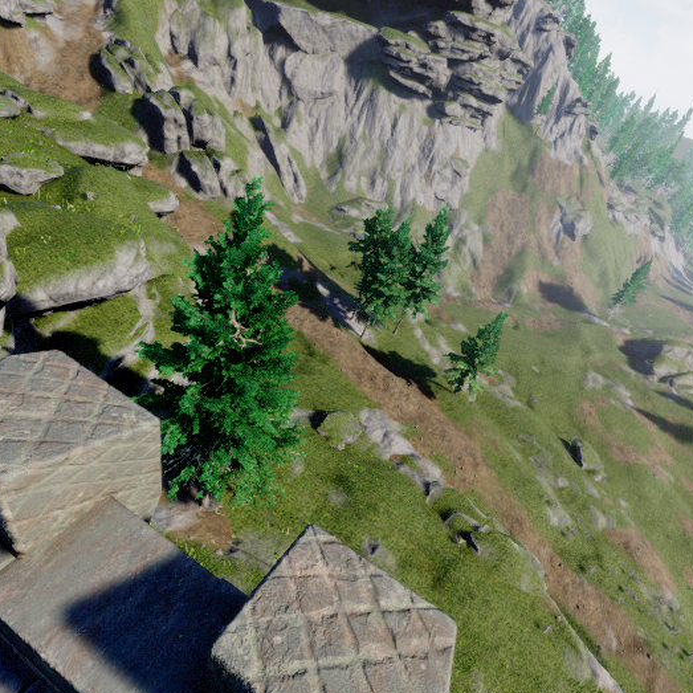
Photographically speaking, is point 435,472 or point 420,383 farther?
point 420,383

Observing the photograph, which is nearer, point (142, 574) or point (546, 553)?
point (142, 574)

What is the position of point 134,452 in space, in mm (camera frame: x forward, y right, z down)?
(3839, -1824, 908)

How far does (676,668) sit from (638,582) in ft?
19.8

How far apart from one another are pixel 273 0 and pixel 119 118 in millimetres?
40143

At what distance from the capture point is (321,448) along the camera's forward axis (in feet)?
86.1

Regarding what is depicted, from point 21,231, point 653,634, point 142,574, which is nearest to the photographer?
point 142,574

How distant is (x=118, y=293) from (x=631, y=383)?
70199 mm

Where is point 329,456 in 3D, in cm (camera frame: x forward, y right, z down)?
(2592, -95, 655)

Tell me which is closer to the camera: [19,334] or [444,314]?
[19,334]

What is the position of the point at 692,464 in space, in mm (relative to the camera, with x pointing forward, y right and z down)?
(54249, 45925, 15553)

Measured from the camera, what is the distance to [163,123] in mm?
42857

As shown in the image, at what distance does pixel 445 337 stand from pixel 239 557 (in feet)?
146

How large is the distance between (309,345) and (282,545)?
67.4 ft

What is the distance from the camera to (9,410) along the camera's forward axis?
3.31m

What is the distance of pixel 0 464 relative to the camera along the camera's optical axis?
286cm

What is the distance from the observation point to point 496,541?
24192 millimetres

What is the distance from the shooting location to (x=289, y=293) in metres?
14.1

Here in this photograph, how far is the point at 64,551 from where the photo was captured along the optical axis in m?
3.44

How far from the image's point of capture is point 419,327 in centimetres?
5366

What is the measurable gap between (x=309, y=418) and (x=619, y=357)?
61.5 metres

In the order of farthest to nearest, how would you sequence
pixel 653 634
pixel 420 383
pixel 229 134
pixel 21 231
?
pixel 229 134, pixel 420 383, pixel 653 634, pixel 21 231

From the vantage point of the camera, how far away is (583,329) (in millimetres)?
70766
